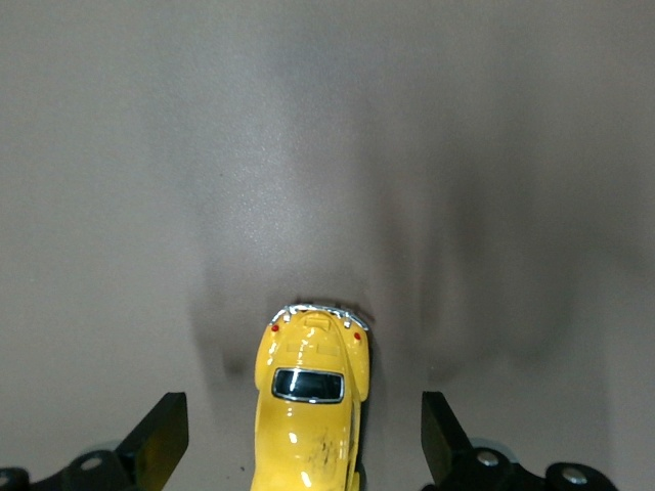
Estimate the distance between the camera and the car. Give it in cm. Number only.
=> 14.1
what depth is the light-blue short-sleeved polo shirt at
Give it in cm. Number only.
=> Light-blue short-sleeved polo shirt not visible
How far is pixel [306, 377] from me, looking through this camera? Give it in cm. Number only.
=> 14.3
